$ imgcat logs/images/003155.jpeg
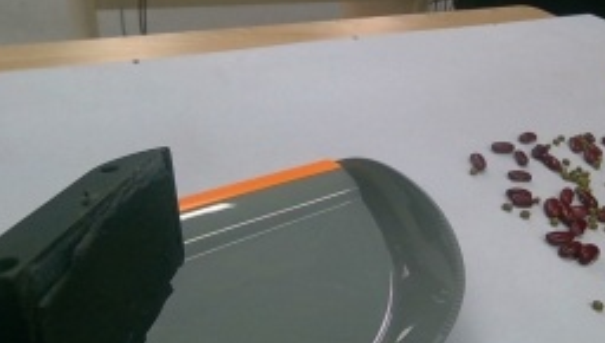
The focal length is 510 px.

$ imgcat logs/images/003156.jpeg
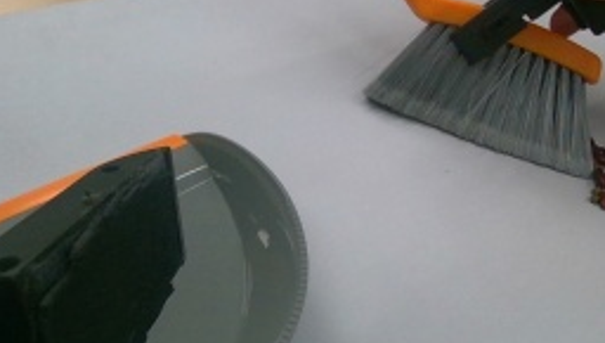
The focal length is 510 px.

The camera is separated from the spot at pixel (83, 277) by 6.8 centimetres.
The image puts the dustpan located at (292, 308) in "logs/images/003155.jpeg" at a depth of 21.3 centimetres.
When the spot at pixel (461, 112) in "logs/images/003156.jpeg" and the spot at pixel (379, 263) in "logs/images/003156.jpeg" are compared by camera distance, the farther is the spot at pixel (461, 112) in "logs/images/003156.jpeg".
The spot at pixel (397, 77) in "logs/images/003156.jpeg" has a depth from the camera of 31.3 centimetres.
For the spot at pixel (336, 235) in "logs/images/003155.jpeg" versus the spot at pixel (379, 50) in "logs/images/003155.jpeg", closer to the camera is the spot at pixel (336, 235) in "logs/images/003155.jpeg".
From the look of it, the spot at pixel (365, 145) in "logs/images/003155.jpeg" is 32.9 centimetres from the camera.
